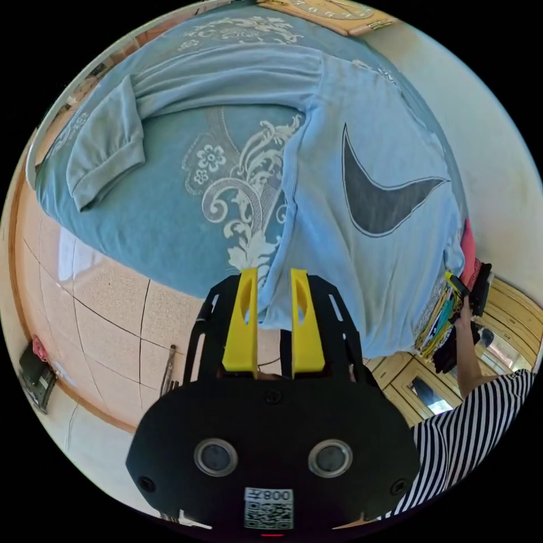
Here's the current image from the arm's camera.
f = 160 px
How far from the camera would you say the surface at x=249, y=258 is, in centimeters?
The camera is 20.8 centimeters from the surface at x=249, y=258.

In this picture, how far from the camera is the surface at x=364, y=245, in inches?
Estimated at 9.9 inches.

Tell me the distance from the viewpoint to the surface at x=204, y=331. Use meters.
Approximately 0.074 meters.

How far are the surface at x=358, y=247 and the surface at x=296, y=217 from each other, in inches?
Around 5.0 inches, point to point.

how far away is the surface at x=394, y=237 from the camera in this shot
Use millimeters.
269 millimeters, roughly.

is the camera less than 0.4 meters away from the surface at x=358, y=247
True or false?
true

